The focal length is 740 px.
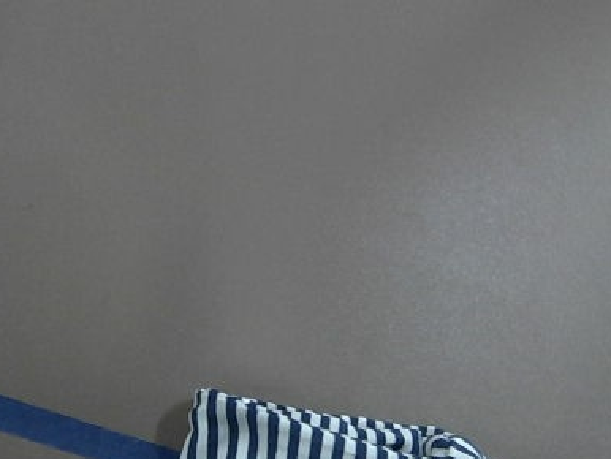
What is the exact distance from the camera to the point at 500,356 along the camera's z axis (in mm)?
264

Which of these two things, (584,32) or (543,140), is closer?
(543,140)

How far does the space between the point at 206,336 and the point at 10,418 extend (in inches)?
2.58

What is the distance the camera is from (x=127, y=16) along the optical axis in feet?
0.897

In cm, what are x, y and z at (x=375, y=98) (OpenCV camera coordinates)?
(2.7, -5.0, 29.0)

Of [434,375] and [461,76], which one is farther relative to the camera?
[461,76]

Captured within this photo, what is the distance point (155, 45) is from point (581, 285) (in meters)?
0.182

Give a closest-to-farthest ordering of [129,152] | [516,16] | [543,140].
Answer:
1. [129,152]
2. [543,140]
3. [516,16]

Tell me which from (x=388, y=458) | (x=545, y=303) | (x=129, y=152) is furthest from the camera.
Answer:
(x=545, y=303)

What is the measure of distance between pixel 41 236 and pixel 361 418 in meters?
0.120

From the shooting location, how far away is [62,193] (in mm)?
241

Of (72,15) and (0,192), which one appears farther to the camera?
(72,15)

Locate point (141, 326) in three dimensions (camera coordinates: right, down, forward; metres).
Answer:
(-0.053, 0.031, 0.232)

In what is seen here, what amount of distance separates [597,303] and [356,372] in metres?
0.100

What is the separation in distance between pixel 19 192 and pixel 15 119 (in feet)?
0.090

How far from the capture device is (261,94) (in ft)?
0.909

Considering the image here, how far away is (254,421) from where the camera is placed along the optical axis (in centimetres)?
21.8

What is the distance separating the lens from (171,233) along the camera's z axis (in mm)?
247

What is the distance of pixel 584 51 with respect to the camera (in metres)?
0.328

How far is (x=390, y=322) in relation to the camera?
257 mm

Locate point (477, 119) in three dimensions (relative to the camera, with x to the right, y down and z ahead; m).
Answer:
(0.067, -0.043, 0.299)

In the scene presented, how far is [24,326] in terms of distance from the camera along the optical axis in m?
0.222

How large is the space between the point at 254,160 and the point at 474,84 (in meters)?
0.099
